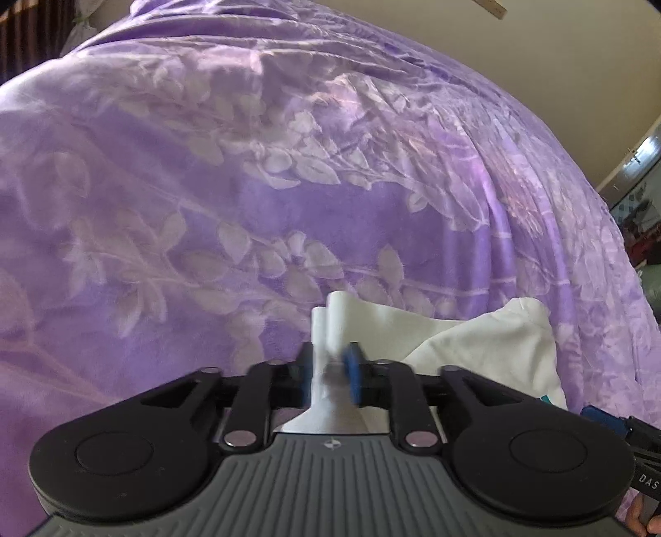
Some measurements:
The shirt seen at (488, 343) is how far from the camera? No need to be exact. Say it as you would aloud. twenty centimetres
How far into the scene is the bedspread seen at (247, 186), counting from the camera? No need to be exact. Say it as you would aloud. twenty-two centimetres
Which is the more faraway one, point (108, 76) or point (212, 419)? point (108, 76)
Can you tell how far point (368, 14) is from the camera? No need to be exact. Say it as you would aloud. one hundred nineteen centimetres
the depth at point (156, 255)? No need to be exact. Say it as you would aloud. seventeen centimetres
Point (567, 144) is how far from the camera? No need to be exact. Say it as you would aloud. one hundred sixty-nine centimetres
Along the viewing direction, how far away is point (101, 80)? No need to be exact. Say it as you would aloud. seventeen centimetres
